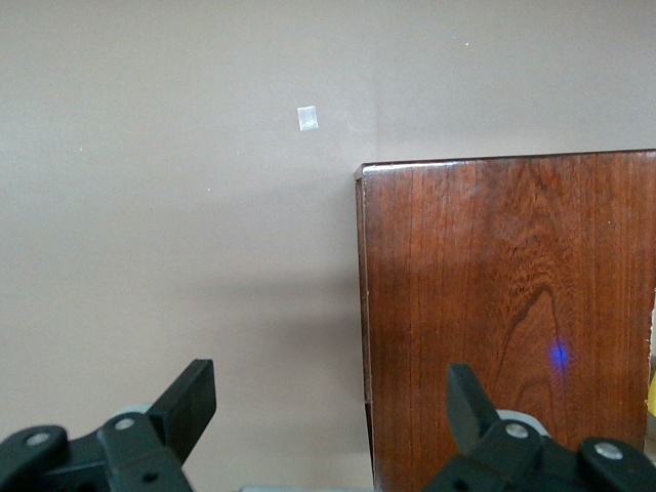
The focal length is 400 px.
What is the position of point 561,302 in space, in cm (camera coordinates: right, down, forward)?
(20.5, 4.7, 35.2)

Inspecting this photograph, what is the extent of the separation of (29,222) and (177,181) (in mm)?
224

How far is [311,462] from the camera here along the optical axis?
1.995ft

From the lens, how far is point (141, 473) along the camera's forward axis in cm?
8.8

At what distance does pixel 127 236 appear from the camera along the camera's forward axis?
55.9 centimetres

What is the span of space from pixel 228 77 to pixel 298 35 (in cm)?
10.8

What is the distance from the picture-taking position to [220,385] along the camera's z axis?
1.938ft

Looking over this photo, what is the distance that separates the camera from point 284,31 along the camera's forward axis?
51.5cm

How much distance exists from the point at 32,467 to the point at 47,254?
0.578 meters

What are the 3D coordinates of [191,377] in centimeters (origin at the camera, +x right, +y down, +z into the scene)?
(-4.9, 4.5, 13.9)

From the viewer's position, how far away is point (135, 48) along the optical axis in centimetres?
52.0

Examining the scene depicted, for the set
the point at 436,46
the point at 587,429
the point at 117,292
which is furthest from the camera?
the point at 117,292

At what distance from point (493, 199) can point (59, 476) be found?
0.332 metres

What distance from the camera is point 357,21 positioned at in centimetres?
51.2

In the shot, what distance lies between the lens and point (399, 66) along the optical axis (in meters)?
0.520

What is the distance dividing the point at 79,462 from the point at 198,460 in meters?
0.589

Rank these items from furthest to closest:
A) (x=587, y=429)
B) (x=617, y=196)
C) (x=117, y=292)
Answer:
(x=117, y=292) → (x=587, y=429) → (x=617, y=196)

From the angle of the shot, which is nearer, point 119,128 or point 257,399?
point 119,128

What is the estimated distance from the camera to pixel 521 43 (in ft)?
1.686

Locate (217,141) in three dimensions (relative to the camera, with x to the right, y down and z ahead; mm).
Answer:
(-154, -147, 538)

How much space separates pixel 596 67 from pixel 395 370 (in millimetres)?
480

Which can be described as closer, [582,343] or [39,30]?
[582,343]

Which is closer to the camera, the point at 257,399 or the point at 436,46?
the point at 436,46
